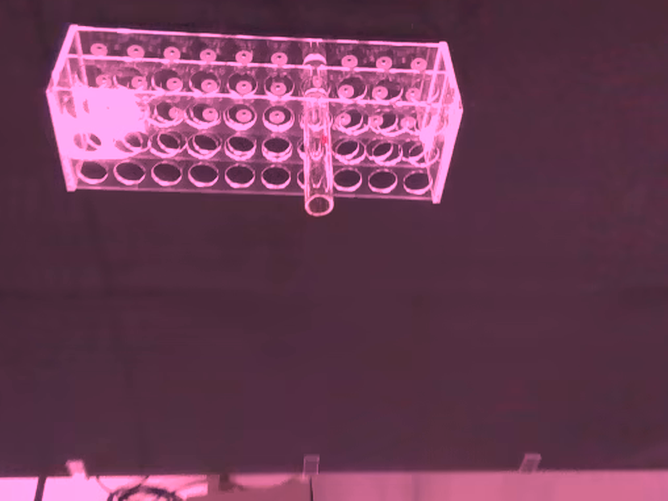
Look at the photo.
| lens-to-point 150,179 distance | 56.2 cm |
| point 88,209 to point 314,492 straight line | 126.7 cm |
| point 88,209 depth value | 64.3 cm |
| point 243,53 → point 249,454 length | 54.2 cm |
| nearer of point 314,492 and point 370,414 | point 370,414 |
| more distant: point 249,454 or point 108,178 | point 249,454 |
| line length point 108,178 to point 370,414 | 44.5 cm |
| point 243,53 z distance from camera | 53.7 cm |
